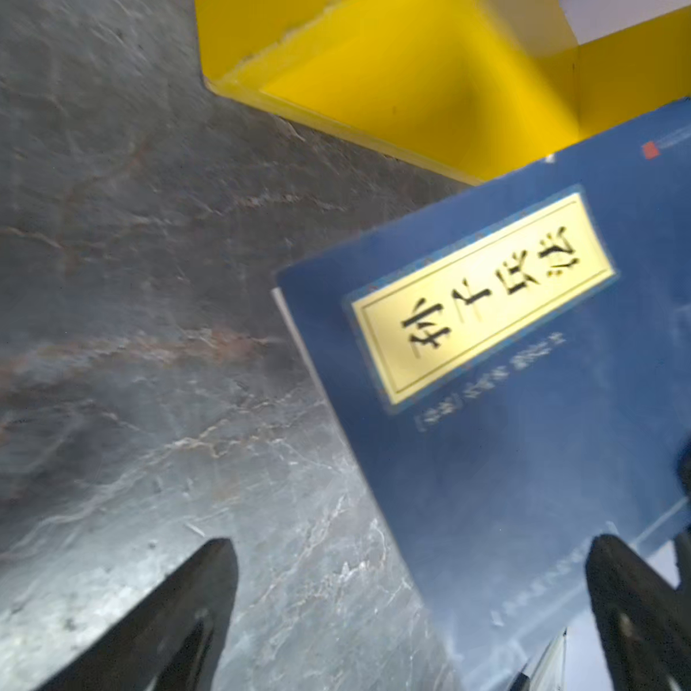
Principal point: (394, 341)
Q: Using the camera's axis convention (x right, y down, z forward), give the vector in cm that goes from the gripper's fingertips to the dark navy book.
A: 5.8, -5.7, 3.7
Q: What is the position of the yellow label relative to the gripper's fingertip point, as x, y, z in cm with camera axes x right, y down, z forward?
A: 1.3, -5.9, 2.5
